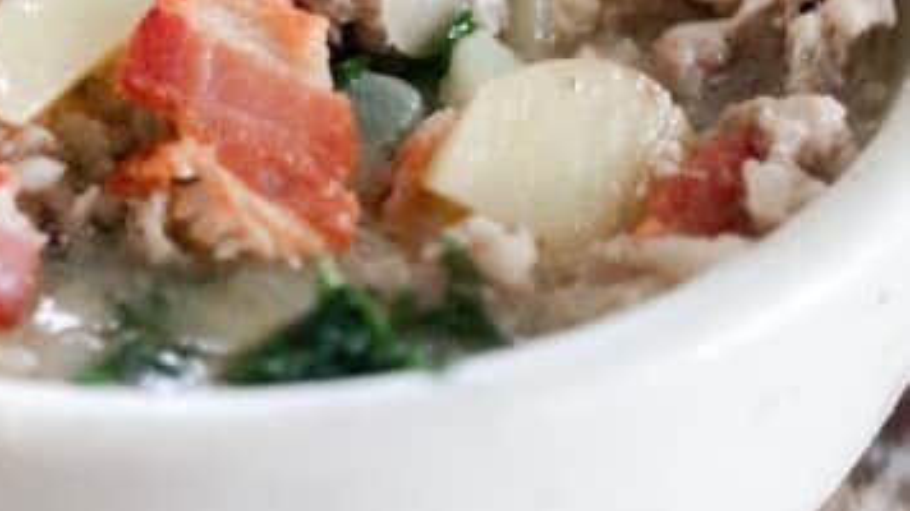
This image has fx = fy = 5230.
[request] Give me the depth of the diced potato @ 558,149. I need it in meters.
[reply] The distance between the lens and the diced potato @ 558,149 is 0.399 m.
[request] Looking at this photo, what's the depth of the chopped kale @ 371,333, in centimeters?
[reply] The chopped kale @ 371,333 lies at roughly 38.1 cm from the camera.
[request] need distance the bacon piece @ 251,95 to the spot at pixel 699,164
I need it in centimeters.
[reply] The vector from the bacon piece @ 251,95 to the spot at pixel 699,164 has a length of 3.5 cm.
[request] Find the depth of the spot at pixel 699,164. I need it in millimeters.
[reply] From the lens, the spot at pixel 699,164 is about 400 mm away.
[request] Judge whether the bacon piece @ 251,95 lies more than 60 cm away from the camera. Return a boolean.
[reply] False
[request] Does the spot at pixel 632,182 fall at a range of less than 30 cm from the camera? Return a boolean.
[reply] False
